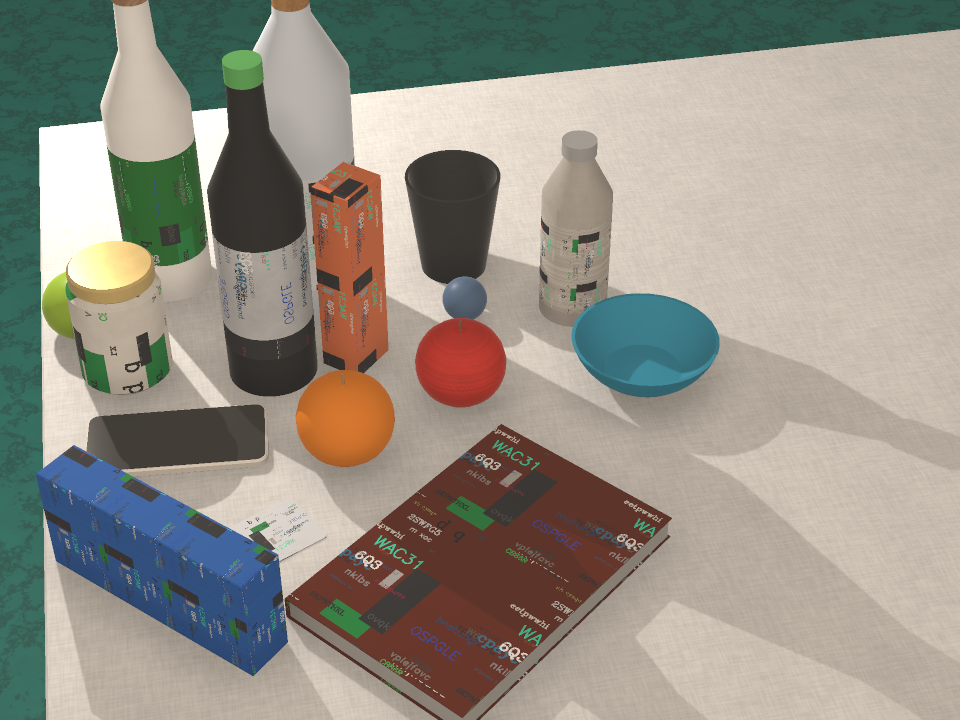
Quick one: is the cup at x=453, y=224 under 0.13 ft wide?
No.

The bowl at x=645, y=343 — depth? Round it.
5 ft.

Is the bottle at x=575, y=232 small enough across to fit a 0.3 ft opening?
Yes.

